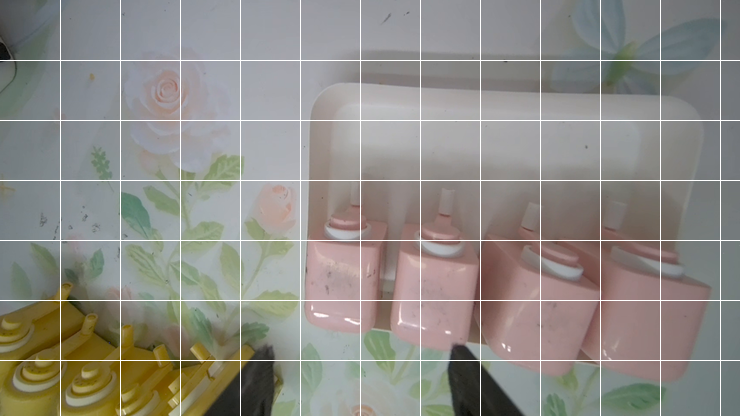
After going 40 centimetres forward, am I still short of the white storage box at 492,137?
No
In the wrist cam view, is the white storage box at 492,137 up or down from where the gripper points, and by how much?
1.6 centimetres up
